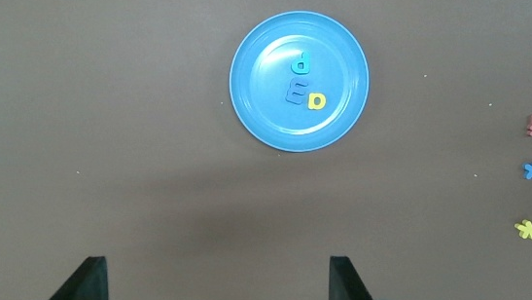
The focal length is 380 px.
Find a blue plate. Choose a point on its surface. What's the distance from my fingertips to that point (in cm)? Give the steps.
Where the fingertips would meet: at (219, 264), depth ≈ 16.4 cm
Blue plate: at (300, 76), depth ≈ 54.8 cm
Ahead = object depth − fingertip depth = 54.8 − 16.4 = 38.4 cm
Right of the fingertips ≈ 9.3 cm
Down from the fingertips ≈ -12.8 cm
Distance = √(ahead² + right² + down²) = √(38.4² + 9.3² + (-12.8)²) = 41.5 cm
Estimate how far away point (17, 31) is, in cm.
53.9
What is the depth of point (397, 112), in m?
0.56
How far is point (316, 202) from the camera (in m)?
0.57
